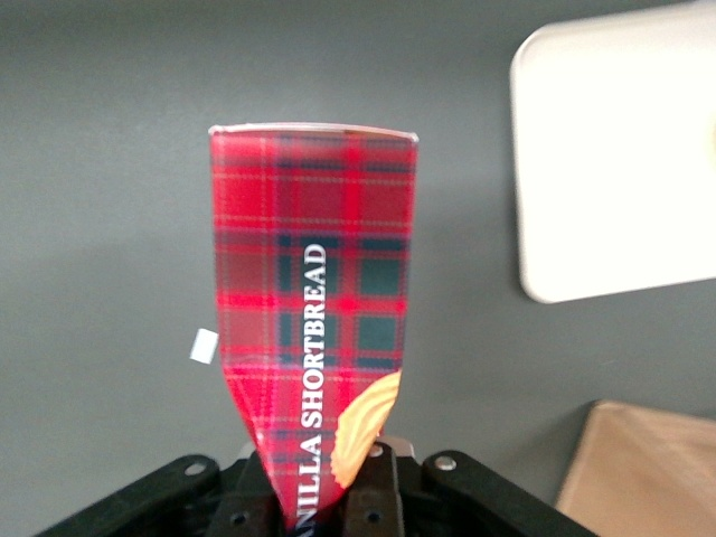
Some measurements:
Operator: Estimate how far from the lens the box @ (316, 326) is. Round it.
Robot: roughly 9 centimeters
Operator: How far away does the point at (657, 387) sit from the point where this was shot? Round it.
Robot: roughly 50 centimeters
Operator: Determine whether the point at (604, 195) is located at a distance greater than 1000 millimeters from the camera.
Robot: no
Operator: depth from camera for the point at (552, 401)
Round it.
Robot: roughly 50 centimeters
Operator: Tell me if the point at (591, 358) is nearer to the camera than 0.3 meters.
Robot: no
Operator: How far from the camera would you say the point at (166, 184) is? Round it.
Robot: roughly 41 centimeters
